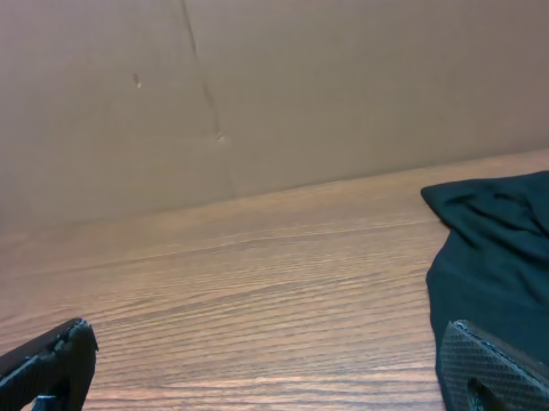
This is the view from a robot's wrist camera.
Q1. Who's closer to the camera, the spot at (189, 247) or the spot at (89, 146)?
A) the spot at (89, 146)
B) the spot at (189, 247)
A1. B

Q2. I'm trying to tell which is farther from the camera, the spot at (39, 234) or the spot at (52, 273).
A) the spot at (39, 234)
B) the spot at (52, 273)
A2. A

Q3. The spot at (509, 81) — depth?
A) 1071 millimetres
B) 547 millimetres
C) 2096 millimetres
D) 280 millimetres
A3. B

